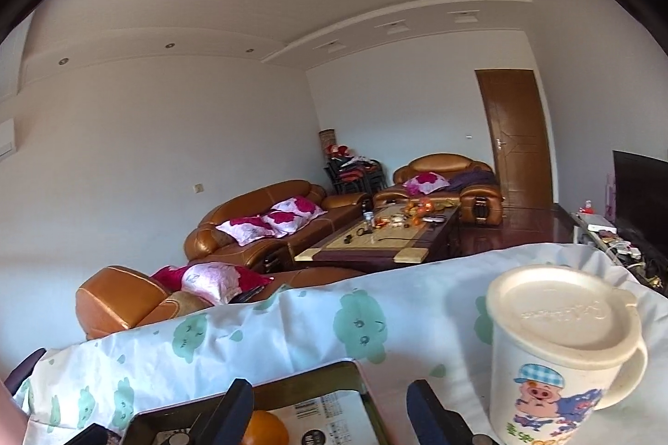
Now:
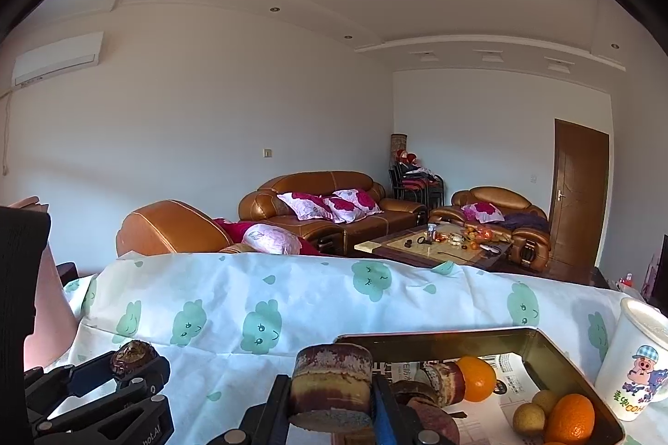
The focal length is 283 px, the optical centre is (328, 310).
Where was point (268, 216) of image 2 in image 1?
[212, 250]
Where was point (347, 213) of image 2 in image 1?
[288, 224]
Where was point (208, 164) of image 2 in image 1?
[143, 216]
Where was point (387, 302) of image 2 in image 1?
[198, 362]
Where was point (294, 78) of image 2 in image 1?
[206, 107]
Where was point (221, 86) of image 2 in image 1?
[136, 136]
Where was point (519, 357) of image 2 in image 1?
[354, 392]
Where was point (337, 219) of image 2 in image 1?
[279, 233]
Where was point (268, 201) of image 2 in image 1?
[209, 235]
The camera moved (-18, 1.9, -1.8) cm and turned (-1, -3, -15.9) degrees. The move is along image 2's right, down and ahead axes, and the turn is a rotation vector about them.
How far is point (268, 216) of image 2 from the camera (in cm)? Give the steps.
Match in image 1: (212, 250)
Lens distortion: too large to triangulate
Depth by eye ≈ 233.2 cm
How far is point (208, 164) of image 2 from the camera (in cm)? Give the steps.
Match in image 1: (143, 216)
Lens distortion: too large to triangulate
Depth by eye ≈ 212.4 cm
